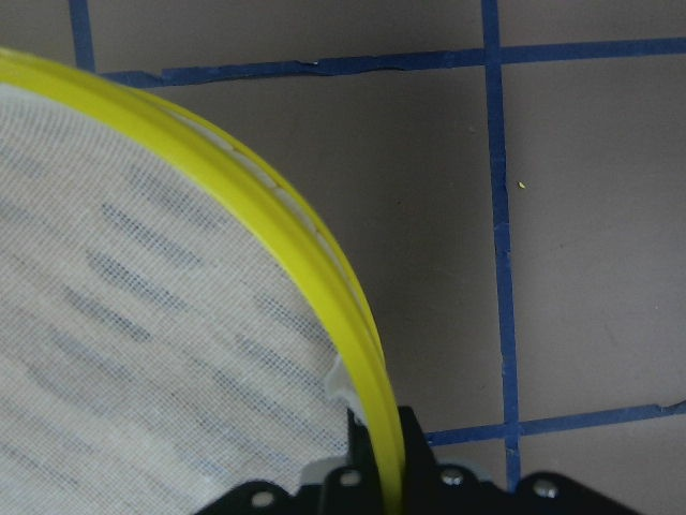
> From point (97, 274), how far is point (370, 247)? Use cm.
18.0
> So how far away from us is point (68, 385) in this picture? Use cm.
16.0
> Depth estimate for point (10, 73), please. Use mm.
103
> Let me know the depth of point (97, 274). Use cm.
14.9
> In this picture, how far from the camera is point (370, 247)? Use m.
0.304
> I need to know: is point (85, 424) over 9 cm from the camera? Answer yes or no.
yes
